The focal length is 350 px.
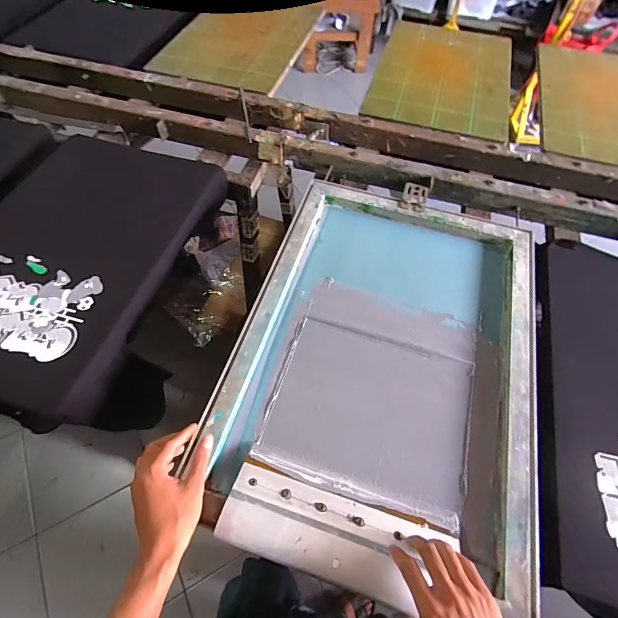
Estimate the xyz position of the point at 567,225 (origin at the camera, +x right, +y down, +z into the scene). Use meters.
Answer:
(0.589, -0.191, 0.805)

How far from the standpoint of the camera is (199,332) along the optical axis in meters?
1.368

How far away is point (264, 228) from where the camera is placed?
5.519 feet

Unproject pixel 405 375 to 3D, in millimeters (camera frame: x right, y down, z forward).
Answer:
(162, 111, 590)

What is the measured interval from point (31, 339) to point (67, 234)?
230 millimetres

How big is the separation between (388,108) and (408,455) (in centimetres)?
95.4

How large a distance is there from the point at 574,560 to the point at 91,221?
3.278ft

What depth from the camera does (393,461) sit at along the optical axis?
0.523 metres

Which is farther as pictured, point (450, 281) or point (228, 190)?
point (228, 190)

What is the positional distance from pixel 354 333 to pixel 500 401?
26.0cm

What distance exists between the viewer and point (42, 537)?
1276 millimetres

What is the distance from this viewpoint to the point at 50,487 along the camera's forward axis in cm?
129.4

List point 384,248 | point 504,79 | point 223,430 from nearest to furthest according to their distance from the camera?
point 223,430 → point 384,248 → point 504,79

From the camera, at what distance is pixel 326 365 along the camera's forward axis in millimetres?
598

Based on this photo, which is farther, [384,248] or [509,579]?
[384,248]

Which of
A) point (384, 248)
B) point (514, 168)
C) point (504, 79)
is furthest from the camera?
point (504, 79)

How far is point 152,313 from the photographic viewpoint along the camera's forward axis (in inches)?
53.06

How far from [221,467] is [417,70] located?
130.2 centimetres

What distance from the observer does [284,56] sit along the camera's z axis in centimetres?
116.2

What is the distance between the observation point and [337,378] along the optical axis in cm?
58.8

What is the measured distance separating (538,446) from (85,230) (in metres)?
0.907

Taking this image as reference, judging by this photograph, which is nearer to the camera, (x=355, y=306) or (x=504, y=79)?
(x=355, y=306)

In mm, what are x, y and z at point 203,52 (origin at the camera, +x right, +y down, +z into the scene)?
(-369, -898, 1236)
